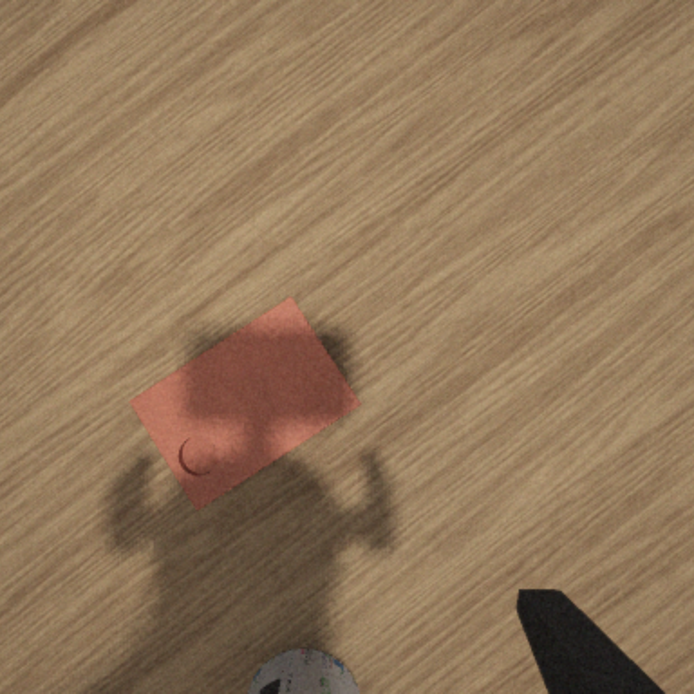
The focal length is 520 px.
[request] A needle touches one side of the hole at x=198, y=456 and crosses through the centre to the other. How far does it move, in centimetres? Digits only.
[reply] 2.2
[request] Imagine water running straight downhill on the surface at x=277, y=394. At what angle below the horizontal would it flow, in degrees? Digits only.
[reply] 0
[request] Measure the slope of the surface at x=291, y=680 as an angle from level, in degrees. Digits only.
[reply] 90
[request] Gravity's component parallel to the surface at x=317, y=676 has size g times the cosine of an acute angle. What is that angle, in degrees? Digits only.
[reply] 0
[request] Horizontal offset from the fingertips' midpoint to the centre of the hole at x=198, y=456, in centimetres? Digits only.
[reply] 5.8
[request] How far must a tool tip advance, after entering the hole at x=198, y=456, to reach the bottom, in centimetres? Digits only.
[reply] 0.8
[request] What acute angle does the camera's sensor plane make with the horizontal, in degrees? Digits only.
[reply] 3
